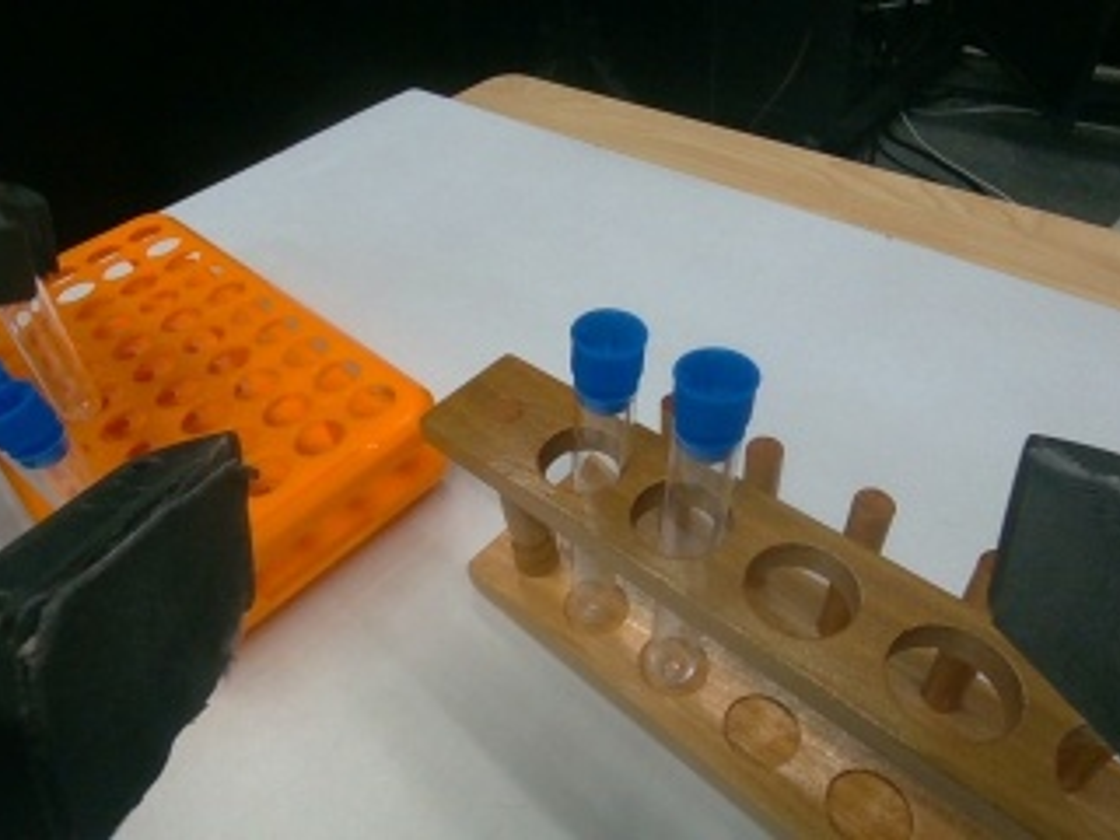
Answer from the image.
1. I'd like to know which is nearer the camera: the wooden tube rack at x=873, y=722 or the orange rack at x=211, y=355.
I'd say the wooden tube rack.
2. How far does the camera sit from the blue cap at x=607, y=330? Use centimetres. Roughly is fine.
It's roughly 16 cm from the lens.
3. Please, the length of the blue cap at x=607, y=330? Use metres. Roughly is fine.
Approximately 0.02 m.
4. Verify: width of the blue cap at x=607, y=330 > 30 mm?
No.
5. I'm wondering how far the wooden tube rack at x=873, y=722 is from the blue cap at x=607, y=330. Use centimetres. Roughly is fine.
They're about 9 cm apart.
